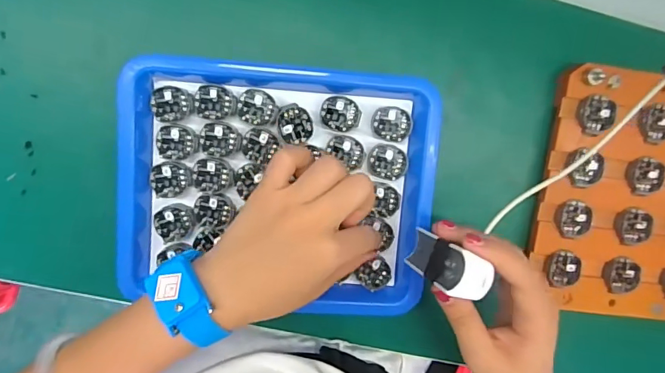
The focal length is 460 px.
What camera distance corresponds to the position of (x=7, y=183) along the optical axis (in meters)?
0.332

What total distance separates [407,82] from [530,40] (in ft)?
0.333

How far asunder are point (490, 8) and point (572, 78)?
0.080 metres

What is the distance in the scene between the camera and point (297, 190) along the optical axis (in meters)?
0.280

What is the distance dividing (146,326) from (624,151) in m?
0.367

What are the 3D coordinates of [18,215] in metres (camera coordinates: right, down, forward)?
(-0.226, 0.021, 0.333)

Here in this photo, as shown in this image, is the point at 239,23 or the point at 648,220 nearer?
the point at 239,23

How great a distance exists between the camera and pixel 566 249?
0.358 m

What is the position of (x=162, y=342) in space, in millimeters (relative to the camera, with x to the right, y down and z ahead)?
(-108, 99, 294)

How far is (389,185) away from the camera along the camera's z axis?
1.127 ft

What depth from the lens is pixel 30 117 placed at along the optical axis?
325 mm

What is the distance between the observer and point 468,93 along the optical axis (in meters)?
0.351

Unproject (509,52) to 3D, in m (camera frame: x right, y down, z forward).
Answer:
(0.132, -0.100, 0.346)

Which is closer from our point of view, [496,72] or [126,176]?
[126,176]

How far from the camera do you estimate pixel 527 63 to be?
1.149ft

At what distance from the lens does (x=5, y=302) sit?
1.002 metres

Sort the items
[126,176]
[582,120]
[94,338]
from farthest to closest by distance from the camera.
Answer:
[582,120] > [126,176] > [94,338]

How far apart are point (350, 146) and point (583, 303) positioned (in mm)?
225

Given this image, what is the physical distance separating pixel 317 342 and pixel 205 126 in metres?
0.187

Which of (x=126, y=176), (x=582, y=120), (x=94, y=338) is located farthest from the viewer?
(x=582, y=120)

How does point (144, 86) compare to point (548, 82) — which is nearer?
point (144, 86)

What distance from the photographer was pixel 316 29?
33.4 cm

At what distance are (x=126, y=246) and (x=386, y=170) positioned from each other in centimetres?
19.2
